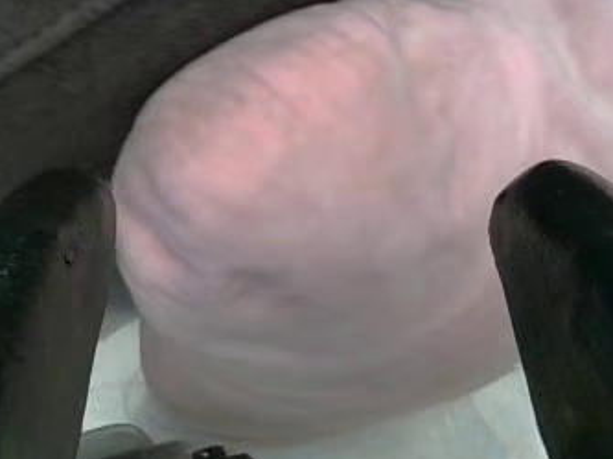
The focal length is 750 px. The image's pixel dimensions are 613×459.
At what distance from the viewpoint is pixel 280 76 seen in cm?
19.3

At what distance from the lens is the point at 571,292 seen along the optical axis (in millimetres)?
81

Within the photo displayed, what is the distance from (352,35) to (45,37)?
0.084 metres

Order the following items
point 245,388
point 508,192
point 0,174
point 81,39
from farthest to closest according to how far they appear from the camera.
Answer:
point 245,388
point 0,174
point 81,39
point 508,192

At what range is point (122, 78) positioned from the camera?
201mm

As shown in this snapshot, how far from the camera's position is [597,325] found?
0.245 ft

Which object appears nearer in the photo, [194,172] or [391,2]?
[194,172]

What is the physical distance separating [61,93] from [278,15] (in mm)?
69

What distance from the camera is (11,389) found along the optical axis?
6.2 cm

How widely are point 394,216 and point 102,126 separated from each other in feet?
0.295

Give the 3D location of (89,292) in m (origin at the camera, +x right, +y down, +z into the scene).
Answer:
(-0.027, 0.008, 0.092)

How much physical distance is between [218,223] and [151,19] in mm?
55

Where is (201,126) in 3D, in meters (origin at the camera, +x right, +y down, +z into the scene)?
(-0.027, -0.027, 0.187)

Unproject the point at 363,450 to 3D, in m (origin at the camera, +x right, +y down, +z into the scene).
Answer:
(0.037, 0.146, 0.519)

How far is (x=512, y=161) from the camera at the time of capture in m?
0.223

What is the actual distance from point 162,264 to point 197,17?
0.220ft

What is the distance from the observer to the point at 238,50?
19.7 centimetres

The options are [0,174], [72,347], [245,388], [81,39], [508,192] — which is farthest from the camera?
[245,388]

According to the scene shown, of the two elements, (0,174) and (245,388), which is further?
(245,388)

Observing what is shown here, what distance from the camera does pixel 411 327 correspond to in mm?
244

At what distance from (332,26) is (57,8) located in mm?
77

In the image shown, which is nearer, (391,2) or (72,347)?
(72,347)

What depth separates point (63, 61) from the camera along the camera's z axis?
180mm
